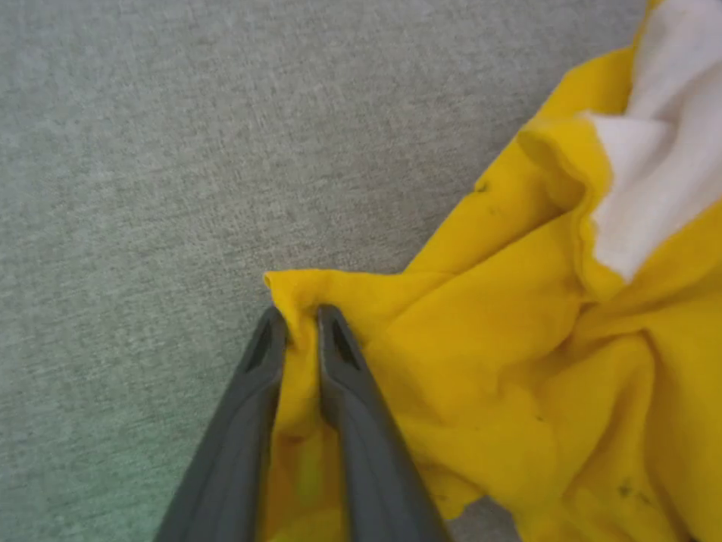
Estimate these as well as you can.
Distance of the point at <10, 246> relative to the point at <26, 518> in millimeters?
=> 69 millimetres
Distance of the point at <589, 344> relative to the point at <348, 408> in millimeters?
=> 62 millimetres
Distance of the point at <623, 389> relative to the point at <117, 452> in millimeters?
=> 120 millimetres
